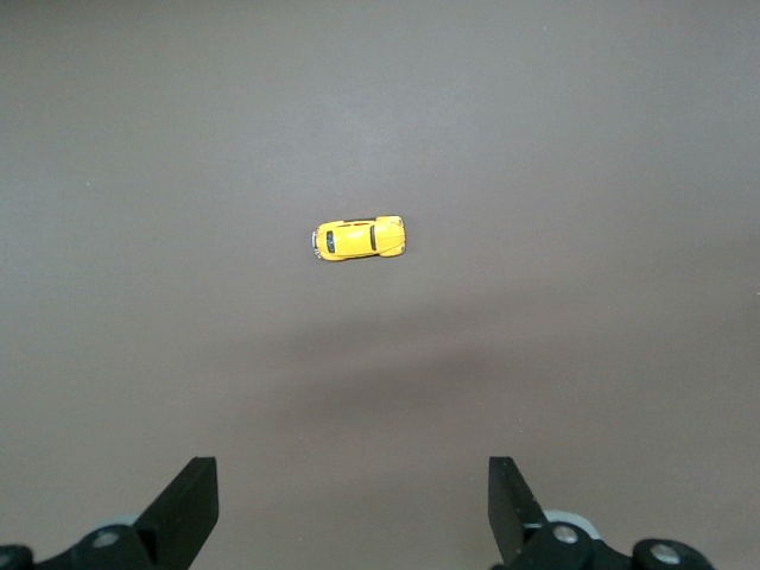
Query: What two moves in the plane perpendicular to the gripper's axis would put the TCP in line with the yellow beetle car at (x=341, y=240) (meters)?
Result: Left by 0.039 m, up by 0.087 m.
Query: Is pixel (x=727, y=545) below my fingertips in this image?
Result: Yes.
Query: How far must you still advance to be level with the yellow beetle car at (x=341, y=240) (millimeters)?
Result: Roughly 379 mm.
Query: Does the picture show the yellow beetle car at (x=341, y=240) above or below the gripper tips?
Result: Above.
